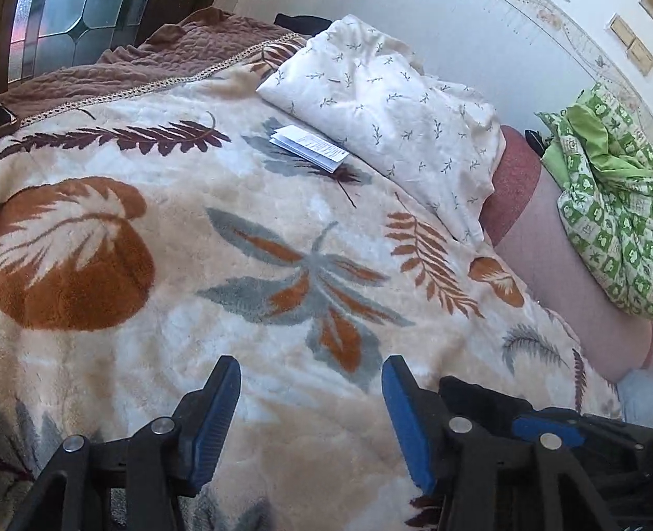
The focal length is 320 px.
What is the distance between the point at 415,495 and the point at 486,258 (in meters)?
0.417

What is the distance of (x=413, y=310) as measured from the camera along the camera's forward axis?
27.3 cm

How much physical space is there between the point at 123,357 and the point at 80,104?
0.274m

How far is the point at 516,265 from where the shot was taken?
0.545 m

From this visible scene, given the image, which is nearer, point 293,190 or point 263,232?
point 263,232

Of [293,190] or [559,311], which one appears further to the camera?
[559,311]

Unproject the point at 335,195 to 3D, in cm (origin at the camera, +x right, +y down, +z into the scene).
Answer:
(1.0, -7.2, 32.4)

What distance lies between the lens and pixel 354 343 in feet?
0.675

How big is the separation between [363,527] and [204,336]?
0.423 ft

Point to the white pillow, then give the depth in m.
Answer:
(391, 105), 0.399 m

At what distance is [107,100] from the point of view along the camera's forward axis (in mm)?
245

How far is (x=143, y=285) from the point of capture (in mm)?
146

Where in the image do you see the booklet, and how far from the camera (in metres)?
(310, 147), 0.347 metres

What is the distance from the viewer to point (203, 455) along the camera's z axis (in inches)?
2.51

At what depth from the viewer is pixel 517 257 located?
539 millimetres

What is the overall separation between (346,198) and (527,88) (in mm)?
677

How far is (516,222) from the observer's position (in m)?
0.519

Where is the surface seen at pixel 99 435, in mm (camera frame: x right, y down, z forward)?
(-92, 69, 92)

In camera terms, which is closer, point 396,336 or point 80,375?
point 80,375
